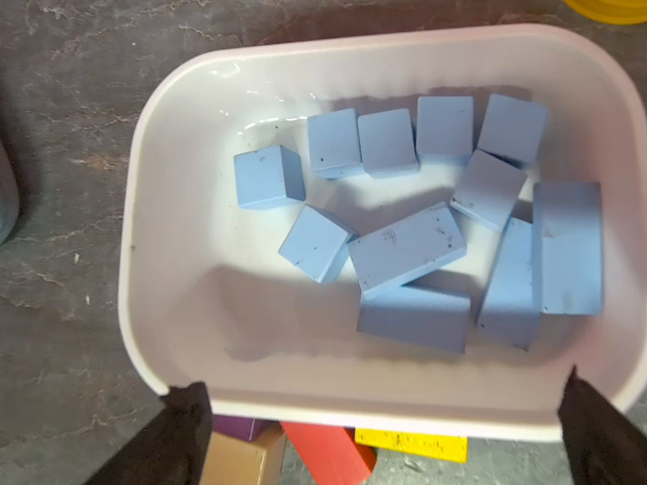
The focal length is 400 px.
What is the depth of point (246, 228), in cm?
25.5
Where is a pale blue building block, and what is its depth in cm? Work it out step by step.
Position in the image: (315, 246)
Endpoints: (303, 272), (334, 217)
Size in pixels = sqrt((334 - 303)^2 + (272 - 217)^2) = 63 px
True size: about 3.2 cm
Distance = focal length * true size / size in pixels = 400 * 3.2 / 63 = 20.3 cm
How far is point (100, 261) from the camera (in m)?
0.27
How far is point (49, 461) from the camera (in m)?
0.26
